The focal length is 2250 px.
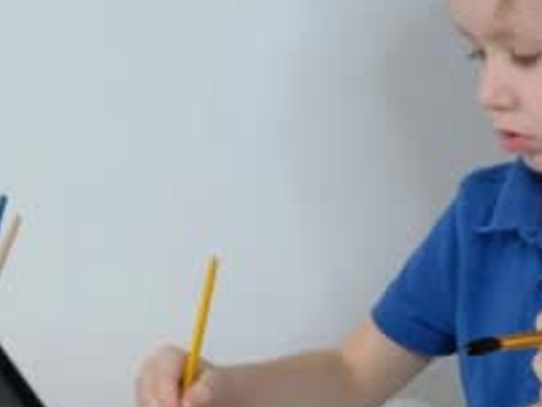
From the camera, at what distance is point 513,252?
173 cm

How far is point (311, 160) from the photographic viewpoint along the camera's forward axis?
1.84 metres

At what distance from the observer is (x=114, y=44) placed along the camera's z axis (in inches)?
67.9

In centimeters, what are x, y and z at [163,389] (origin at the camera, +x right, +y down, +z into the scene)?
(-7, 13, 153)

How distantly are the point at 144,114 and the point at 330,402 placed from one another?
264 millimetres

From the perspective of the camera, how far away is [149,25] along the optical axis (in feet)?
5.71

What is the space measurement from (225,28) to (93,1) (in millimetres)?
119

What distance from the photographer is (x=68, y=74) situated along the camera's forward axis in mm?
1705

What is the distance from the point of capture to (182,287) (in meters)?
1.77

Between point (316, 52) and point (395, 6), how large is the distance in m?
0.09

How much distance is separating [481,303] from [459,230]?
6cm

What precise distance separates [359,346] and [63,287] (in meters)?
0.24

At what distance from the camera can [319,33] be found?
5.97 feet

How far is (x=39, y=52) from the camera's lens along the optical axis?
1.69 m

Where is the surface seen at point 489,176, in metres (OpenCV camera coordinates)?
(0.17, -0.02, 1.79)

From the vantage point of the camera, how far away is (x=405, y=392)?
6.43ft

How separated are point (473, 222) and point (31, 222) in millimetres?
343

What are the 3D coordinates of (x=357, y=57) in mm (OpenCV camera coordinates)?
(71, -120, 1848)
